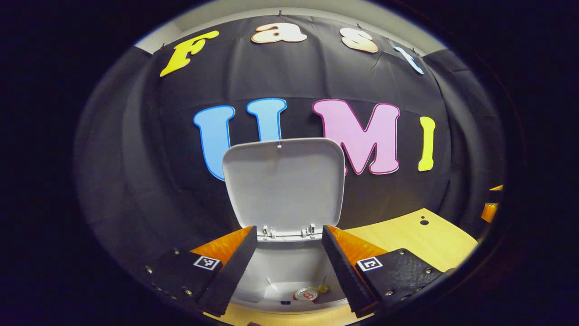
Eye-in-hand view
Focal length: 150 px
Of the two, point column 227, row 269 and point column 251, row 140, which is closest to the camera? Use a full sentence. Of point column 227, row 269 and point column 251, row 140, the lower depth value goes to point column 227, row 269.
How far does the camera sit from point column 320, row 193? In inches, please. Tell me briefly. The depth of point column 320, row 193 is 9 inches.
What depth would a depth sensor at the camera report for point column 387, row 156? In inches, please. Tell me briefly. Point column 387, row 156 is at a depth of 19 inches.
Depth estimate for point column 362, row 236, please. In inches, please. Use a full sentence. Seen from the camera, point column 362, row 236 lies at a depth of 21 inches.
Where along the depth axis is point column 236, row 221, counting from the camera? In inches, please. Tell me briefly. The depth of point column 236, row 221 is 22 inches.
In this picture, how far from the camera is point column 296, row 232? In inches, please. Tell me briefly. The depth of point column 296, row 232 is 10 inches.
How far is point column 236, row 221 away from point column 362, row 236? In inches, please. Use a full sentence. Taking depth into account, point column 236, row 221 and point column 362, row 236 are 23 inches apart.
